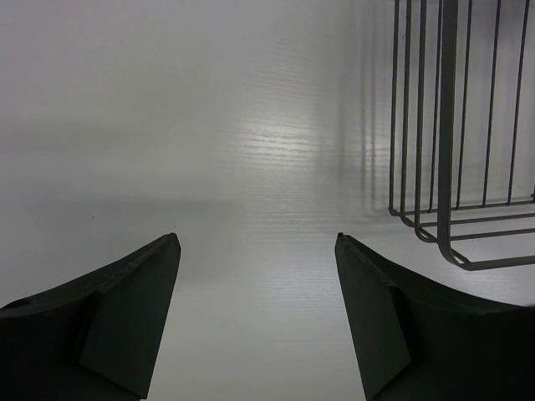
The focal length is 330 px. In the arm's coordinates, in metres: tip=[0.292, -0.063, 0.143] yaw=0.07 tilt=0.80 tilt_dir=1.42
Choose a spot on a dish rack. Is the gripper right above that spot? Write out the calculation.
Dish rack: at (463, 162)
Where the gripper would land: (227, 207)
Gap right in the image ≈ 0.232 m
Gap up in the image ≈ 0.038 m
Image right, in the arm's axes = (cos(yaw), sin(yaw)) = (cos(0.07), sin(0.07)) = (0.998, 0.070)
Image up, in the arm's axes = (-sin(yaw), cos(yaw)) = (-0.070, 0.998)
Move = gap right × image right + gap up × image up = 0.232 × (0.998, 0.070) + 0.038 × (-0.070, 0.998) = (0.229, 0.054) m
Target = tip + move = (0.292, -0.063) + (0.229, 0.054) = (0.521, -0.009) m
Distance to move = √(0.229² + 0.054²) = 0.235 m
Lined up (within 0.02 m)? 0.235 ≥ 0.02, so no
